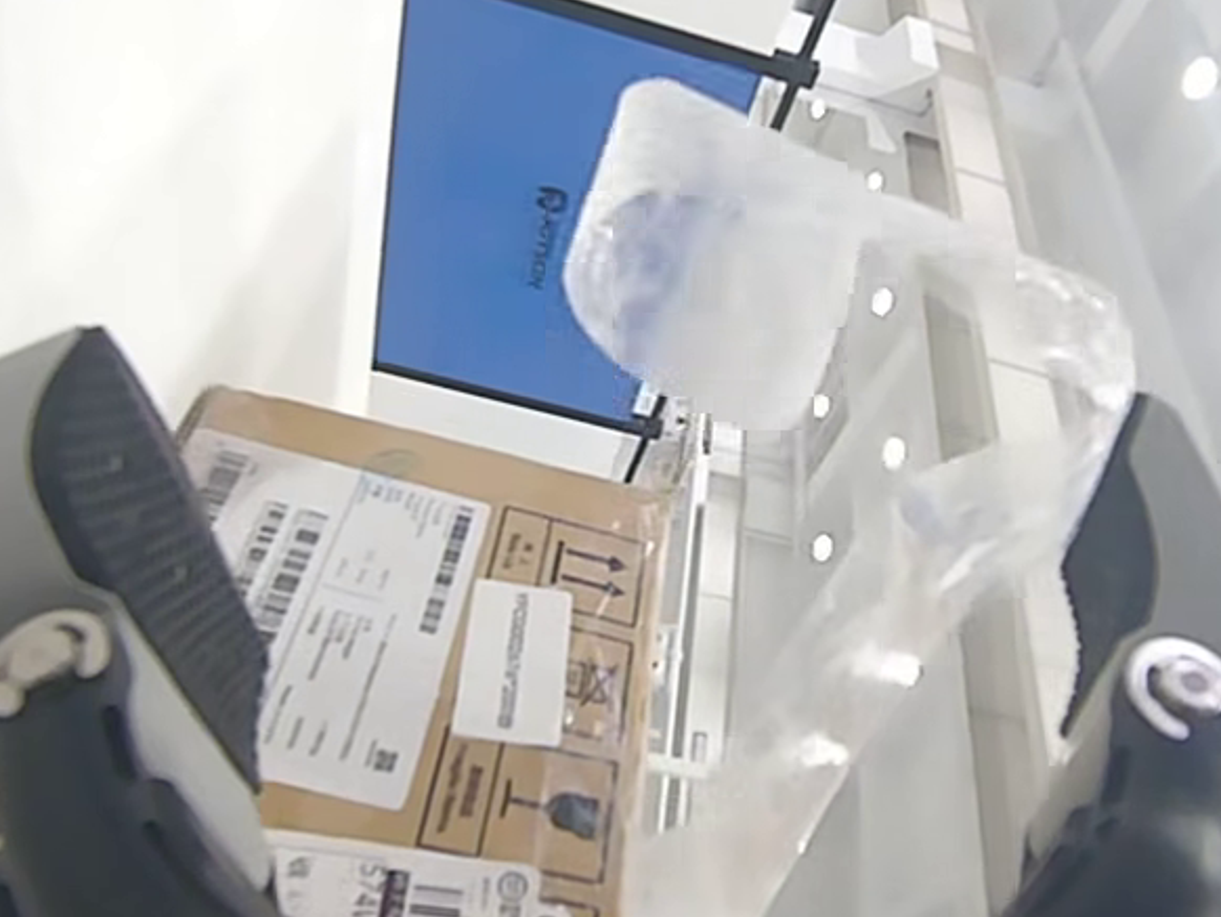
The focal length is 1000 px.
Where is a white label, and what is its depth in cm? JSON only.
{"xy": [523, 628], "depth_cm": 29.2}
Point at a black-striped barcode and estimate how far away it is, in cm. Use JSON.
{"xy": [458, 527], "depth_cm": 31.0}
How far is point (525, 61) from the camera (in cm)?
257.1
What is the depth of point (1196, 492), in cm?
10.4
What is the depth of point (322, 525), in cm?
29.5
